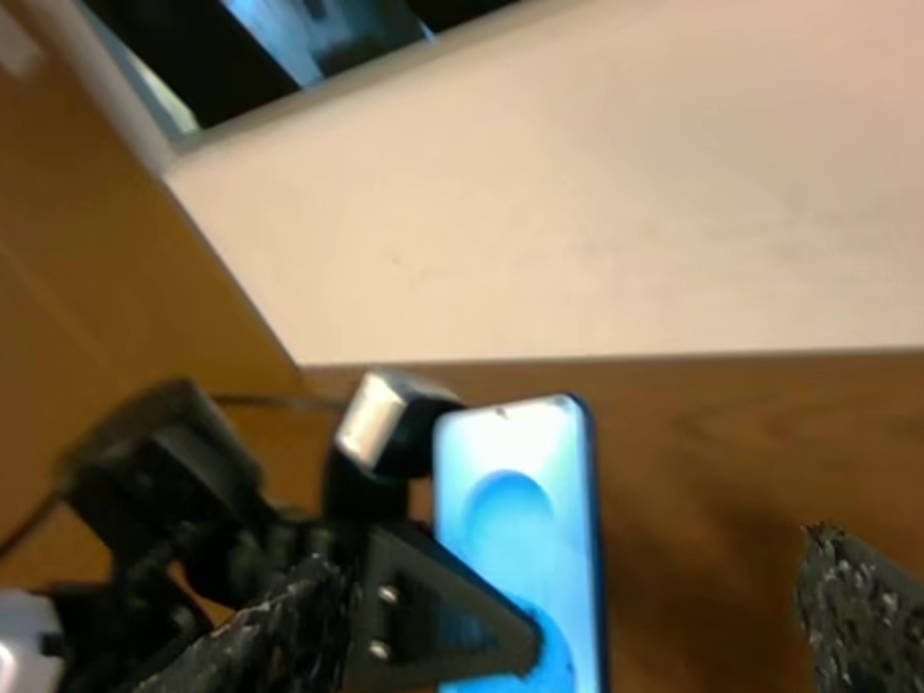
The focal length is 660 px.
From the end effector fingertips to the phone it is 0.142 m.
